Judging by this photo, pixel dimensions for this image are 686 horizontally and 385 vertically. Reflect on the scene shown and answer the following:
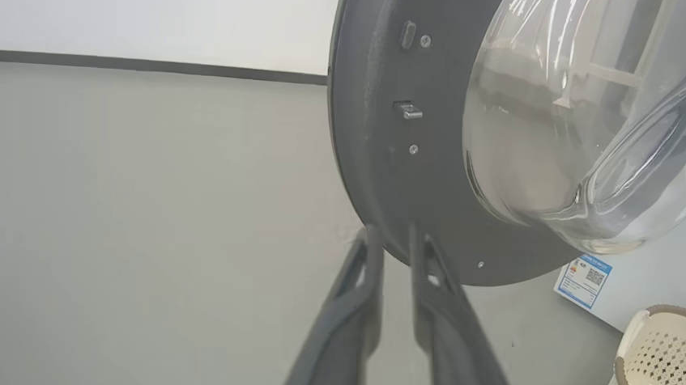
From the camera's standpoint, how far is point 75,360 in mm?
621

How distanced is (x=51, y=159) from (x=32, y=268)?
0.399 m

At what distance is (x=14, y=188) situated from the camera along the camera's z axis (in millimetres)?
962

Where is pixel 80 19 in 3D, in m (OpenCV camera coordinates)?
(-0.909, -0.608, 1.461)

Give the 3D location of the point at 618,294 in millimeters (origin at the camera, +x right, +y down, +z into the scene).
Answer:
(449, 172, 591)

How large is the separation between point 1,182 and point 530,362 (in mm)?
1149

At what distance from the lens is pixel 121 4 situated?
1.431 metres

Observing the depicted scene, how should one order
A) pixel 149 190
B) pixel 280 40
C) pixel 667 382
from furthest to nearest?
pixel 280 40
pixel 149 190
pixel 667 382

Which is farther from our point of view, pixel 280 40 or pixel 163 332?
pixel 280 40

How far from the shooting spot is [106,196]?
0.936m

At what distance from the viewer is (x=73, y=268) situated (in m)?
0.773

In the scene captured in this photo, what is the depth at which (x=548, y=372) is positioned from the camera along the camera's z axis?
0.583 meters

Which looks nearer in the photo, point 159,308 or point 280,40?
point 159,308

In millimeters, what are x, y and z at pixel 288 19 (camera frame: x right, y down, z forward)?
(-194, -625, 1424)

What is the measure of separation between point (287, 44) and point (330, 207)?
821 mm

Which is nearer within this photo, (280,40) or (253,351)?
(253,351)

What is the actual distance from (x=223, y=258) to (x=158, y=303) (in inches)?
5.09

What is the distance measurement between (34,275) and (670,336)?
1.034 meters

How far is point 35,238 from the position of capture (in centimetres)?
83.2

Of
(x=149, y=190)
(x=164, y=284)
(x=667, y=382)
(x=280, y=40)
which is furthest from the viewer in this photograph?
(x=280, y=40)

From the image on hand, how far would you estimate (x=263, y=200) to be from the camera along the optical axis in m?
0.941

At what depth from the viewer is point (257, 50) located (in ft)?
4.908

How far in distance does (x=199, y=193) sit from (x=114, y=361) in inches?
15.90
